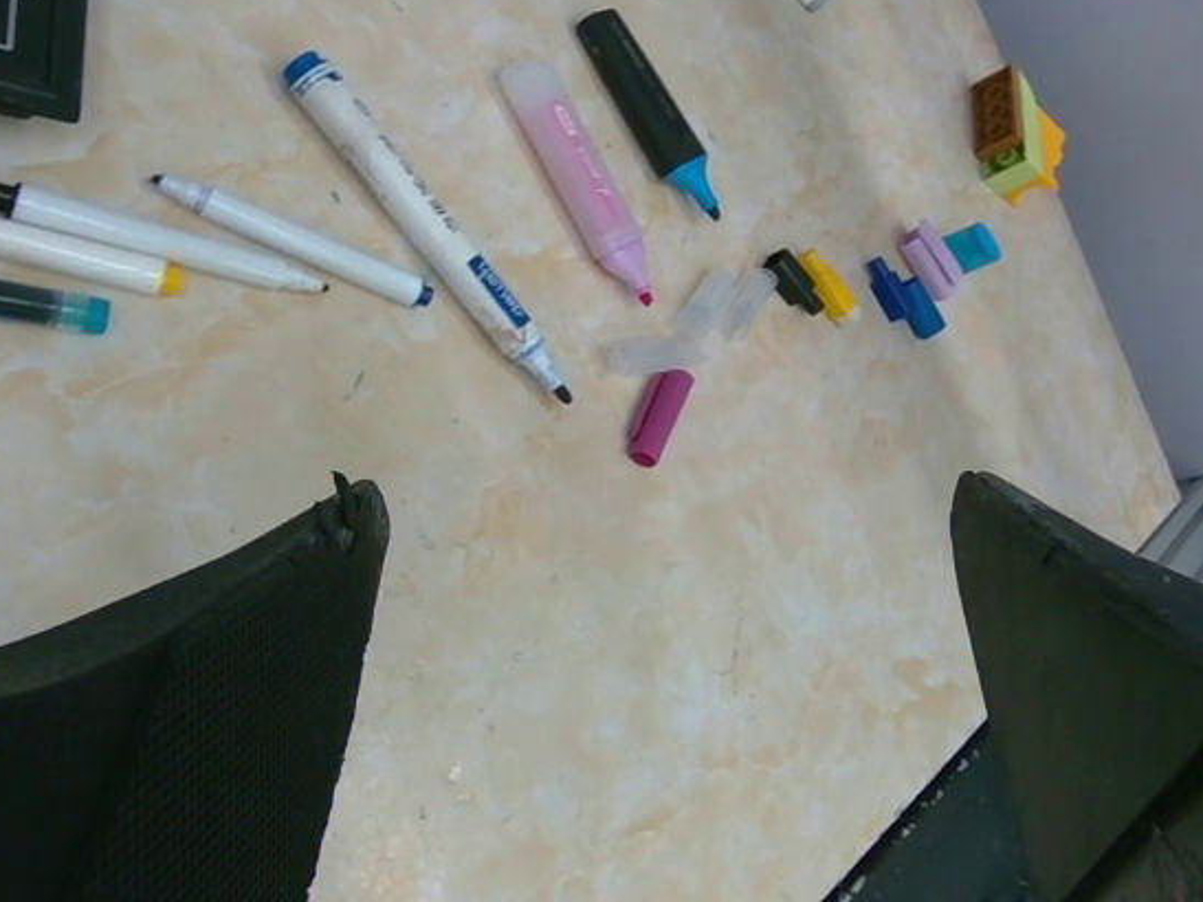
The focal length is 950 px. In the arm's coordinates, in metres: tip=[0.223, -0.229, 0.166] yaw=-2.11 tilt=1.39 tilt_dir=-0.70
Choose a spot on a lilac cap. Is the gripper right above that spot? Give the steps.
Lilac cap: pixel (656, 416)
Spot straight below the gripper: (301, 637)
Error right in the picture ≈ 0.114 m
Error up in the picture ≈ 0.094 m
Picture right, in the arm's axes = (cos(yaw), sin(yaw)) = (cos(-2.11), sin(-2.11)) = (-0.513, -0.858)
Picture up, in the arm's axes = (-sin(yaw), cos(yaw)) = (0.858, -0.513)
Move = error right × picture right + error up × picture up = 0.114 × (-0.513, -0.858) + 0.094 × (0.858, -0.513) = (0.022, -0.146) m
Goal = tip + move = (0.223, -0.229) + (0.022, -0.146) = (0.245, -0.375) m
Length of the move = √(0.022² + (-0.146)²) = 0.148 m
Lined up (within 0.02 m)? 0.148 ≥ 0.02, so no
